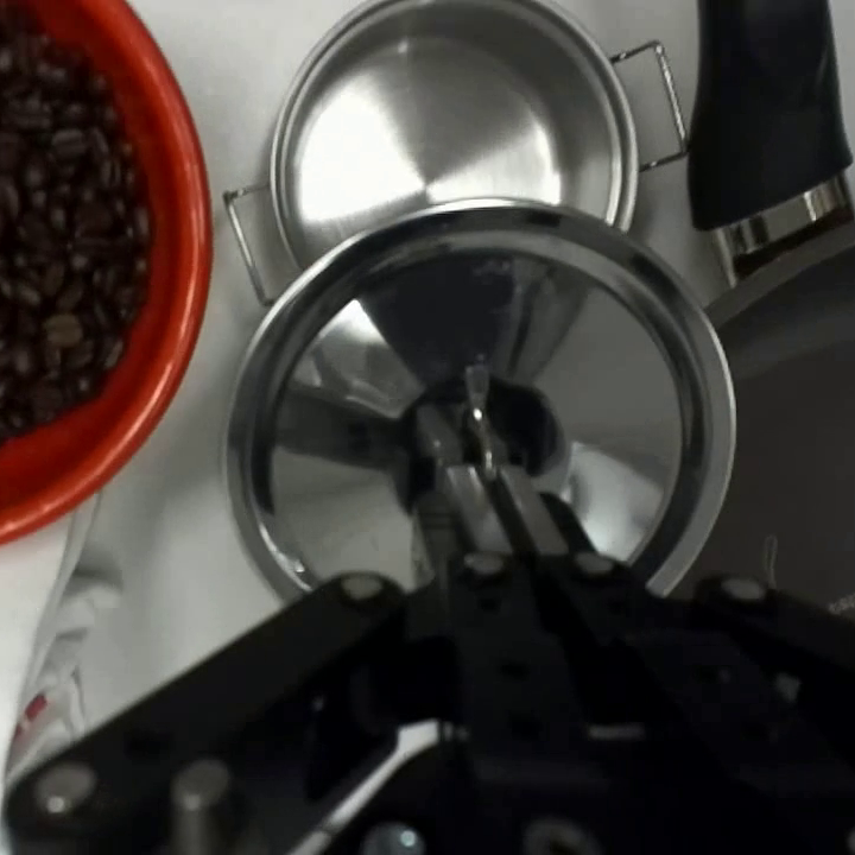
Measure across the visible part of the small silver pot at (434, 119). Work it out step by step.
True size: about 9.7 cm
Edges: (268, 163), (623, 88)
Apparent size = sqrt((623 - 268)^2 + (163 - 88)^2) = 363 px
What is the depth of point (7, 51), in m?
0.23
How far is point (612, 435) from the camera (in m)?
0.18
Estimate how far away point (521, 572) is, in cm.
12.8
